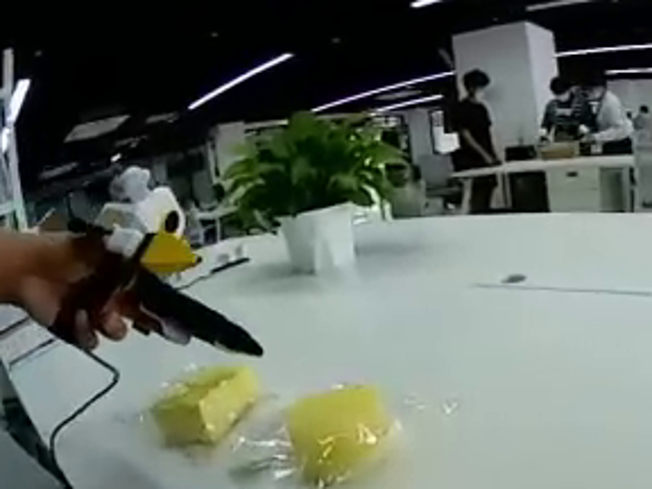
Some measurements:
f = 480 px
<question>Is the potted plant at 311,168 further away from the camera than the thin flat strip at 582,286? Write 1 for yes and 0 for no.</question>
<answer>1</answer>
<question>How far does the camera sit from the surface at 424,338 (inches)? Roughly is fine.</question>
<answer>21</answer>
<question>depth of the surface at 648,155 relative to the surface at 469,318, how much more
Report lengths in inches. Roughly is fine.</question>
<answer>85</answer>
